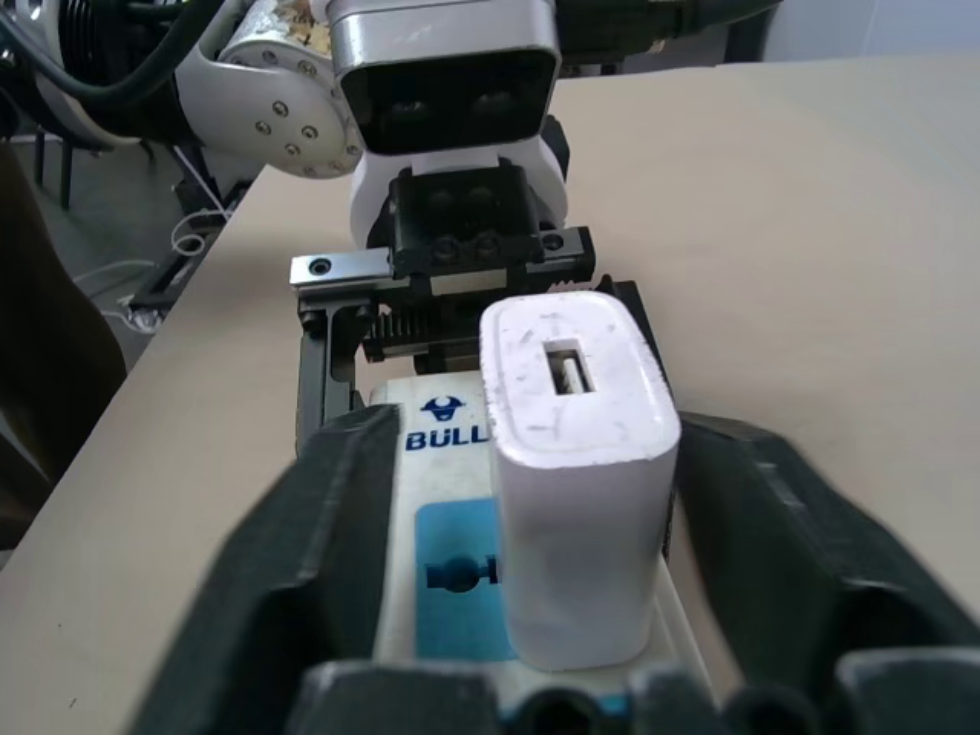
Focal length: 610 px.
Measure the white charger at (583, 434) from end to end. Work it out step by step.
Actual size ≈ 6.1 cm
Edge pixels: (570, 293), (606, 664)
Size in pixels = √((606 - 570)² + (664 - 293)²) = 373 px
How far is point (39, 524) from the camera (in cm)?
19.0
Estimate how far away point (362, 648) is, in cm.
7.4
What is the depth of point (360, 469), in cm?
8.2
